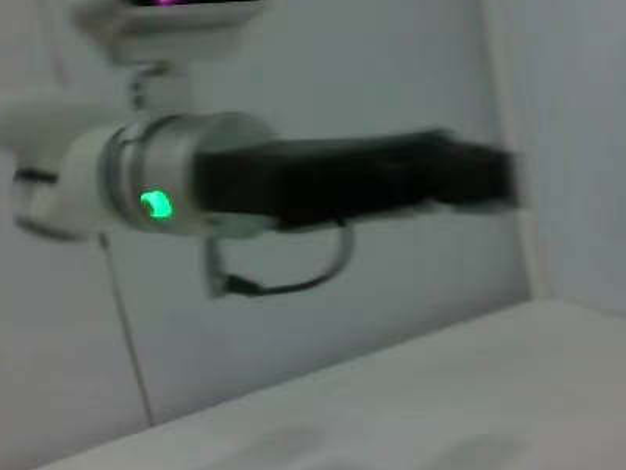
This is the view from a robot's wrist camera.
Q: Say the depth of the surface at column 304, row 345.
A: 34.5 in
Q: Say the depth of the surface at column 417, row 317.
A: 36.1 in
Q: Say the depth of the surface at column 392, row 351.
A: 33.8 in
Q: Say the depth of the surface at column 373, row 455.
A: 25.8 in
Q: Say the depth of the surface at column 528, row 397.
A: 27.5 in
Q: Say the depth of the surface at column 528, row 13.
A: 32.0 in
